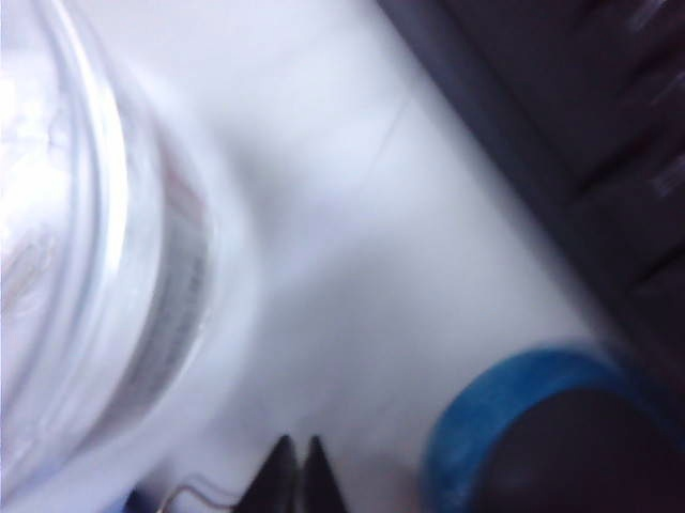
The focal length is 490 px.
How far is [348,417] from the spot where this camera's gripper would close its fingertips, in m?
0.027

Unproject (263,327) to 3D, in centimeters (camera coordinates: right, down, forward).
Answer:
(-2.2, 1.8, 12.3)

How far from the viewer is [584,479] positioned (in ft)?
0.297

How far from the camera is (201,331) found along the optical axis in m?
0.122

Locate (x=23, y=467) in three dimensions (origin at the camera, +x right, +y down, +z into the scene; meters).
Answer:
(-0.077, 0.051, 0.115)

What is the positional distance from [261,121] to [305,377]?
0.069 m

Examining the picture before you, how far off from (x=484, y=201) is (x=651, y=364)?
0.178 feet

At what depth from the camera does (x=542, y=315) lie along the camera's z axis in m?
0.127

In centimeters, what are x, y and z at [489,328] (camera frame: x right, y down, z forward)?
(3.6, 1.9, 12.6)

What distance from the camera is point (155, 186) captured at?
12.6 cm

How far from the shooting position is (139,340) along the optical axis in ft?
0.394

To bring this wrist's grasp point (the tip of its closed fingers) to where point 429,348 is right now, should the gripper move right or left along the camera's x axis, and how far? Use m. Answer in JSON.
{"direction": "right", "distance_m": 0.030}

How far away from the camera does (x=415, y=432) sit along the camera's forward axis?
0.122 m

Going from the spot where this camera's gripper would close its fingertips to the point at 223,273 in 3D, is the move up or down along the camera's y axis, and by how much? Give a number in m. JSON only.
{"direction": "up", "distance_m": 0.033}

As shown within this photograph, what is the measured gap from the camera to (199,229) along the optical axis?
0.410ft

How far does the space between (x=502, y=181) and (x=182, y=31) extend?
95 millimetres

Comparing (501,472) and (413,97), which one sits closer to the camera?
(501,472)

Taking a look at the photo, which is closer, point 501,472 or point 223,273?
point 501,472

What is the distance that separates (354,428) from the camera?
4.77 inches

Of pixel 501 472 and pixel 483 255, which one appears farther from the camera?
pixel 483 255

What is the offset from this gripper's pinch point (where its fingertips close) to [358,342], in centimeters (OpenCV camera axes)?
(1.1, -1.5, 2.8)

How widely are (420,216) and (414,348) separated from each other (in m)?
0.035

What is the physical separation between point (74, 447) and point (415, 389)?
84 mm

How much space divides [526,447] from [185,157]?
0.105 m

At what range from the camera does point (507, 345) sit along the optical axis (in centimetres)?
12.5
